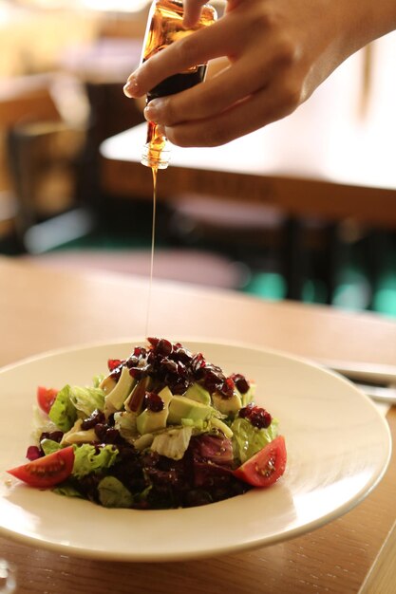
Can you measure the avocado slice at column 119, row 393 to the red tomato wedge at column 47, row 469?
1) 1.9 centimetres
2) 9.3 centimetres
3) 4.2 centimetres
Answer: 2
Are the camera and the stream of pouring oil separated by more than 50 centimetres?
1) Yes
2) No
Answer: 1
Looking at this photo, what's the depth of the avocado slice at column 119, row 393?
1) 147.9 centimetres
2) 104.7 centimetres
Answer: 2
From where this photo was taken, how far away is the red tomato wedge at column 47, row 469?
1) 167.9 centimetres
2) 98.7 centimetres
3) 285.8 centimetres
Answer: 2
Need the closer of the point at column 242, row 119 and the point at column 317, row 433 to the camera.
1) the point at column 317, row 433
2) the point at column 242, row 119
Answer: 2
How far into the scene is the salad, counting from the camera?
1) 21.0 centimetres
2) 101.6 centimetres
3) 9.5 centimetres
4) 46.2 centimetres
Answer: 2
